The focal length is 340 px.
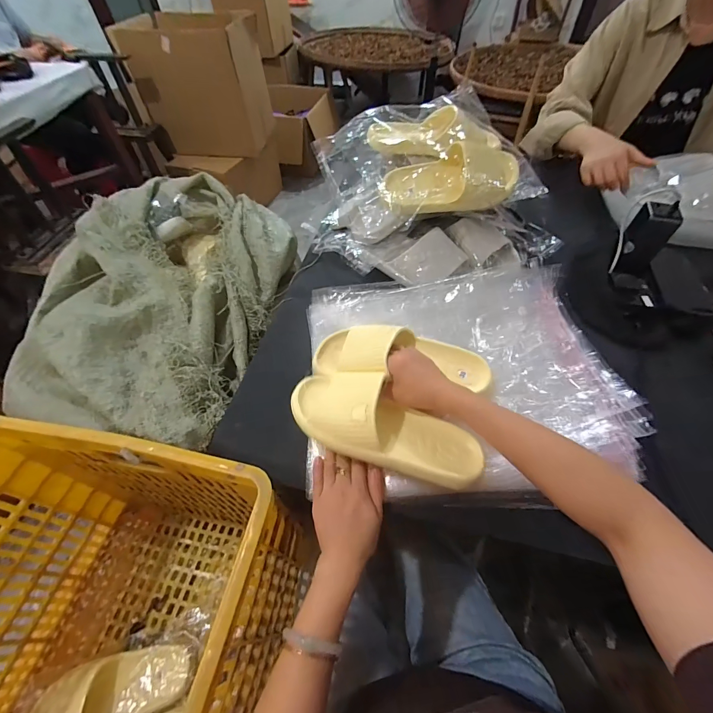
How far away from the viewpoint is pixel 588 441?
15.66 inches

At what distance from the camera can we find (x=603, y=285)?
0.570 meters

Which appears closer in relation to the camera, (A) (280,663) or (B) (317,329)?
(A) (280,663)

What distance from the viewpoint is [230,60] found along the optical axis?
180.9cm

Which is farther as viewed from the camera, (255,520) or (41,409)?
(41,409)

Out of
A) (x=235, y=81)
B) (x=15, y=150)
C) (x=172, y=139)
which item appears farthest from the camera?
(x=172, y=139)

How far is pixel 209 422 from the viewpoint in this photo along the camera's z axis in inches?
19.04

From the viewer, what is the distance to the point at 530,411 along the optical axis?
0.440 meters

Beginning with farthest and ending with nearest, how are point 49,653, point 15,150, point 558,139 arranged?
point 15,150 → point 558,139 → point 49,653

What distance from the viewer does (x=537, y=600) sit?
996mm

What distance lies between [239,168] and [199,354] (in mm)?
1856

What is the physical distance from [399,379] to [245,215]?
0.504m

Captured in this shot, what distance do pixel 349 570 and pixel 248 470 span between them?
16.4 cm

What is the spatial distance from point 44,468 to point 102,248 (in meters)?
0.423

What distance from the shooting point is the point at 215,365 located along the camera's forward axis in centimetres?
56.3

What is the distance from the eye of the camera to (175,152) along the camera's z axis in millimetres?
2145

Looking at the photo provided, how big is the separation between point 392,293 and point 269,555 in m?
0.422

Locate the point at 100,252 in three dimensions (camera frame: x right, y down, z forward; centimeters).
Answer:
(-51.1, -20.7, 67.7)

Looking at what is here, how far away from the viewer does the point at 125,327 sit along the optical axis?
1.978 ft

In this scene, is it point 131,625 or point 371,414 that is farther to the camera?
point 131,625

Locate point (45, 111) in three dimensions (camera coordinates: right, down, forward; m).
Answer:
(-1.151, -0.906, 1.256)

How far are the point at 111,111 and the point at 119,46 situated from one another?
0.414m

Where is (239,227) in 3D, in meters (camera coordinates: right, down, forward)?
(-0.232, -0.256, 0.675)
